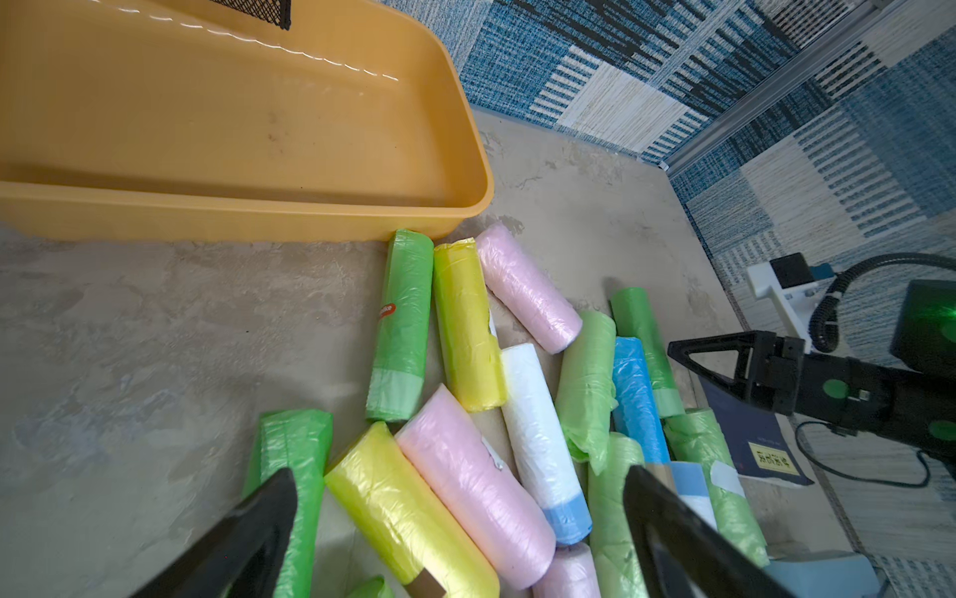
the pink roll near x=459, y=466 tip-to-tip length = 13.2 cm
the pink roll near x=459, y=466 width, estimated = 4.6 cm
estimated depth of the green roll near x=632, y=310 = 41.6 cm
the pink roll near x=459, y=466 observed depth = 22.2 cm
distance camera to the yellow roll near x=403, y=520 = 19.7 cm
